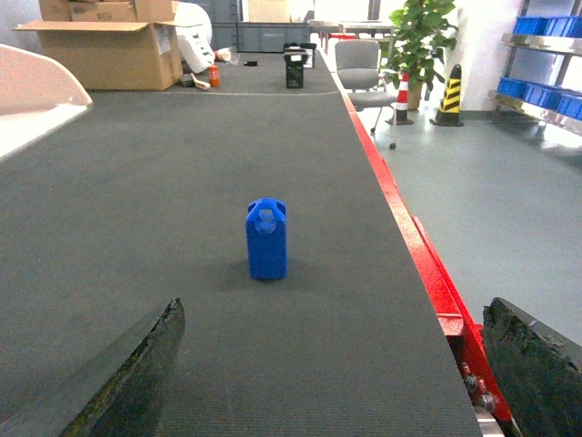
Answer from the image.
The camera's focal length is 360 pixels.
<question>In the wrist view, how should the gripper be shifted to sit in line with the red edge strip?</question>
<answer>159 millimetres to the right and 218 millimetres down</answer>
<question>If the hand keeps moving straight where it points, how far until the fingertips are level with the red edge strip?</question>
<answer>219 millimetres</answer>
